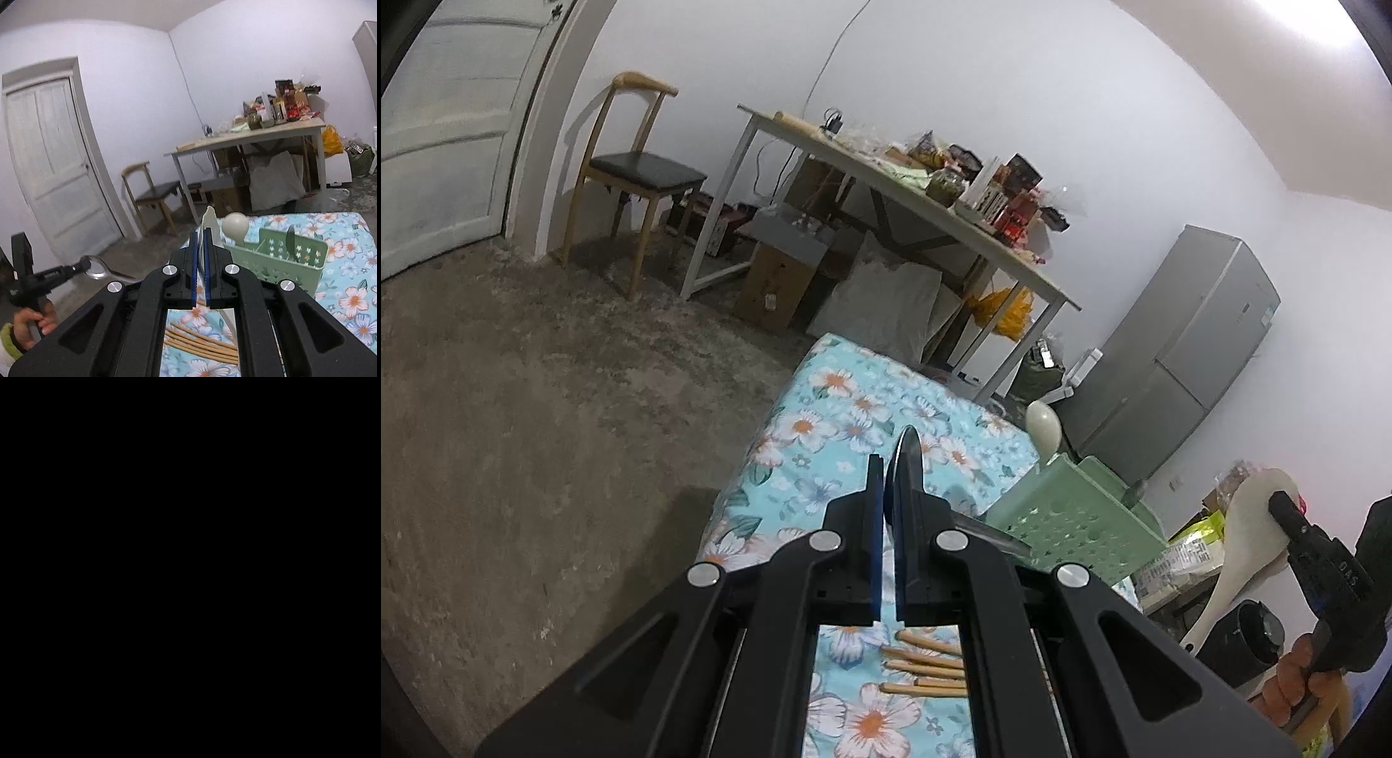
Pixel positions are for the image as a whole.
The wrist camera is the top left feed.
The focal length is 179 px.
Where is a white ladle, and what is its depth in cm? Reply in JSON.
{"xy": [236, 225], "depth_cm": 34.8}
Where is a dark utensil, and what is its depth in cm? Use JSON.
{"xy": [291, 238], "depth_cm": 24.2}
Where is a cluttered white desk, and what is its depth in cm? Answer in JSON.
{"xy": [247, 136], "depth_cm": 102.3}
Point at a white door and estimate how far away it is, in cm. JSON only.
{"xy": [53, 162], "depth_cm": 127.4}
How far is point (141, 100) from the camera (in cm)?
180.3
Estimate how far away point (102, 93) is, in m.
1.415
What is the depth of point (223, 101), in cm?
225.7
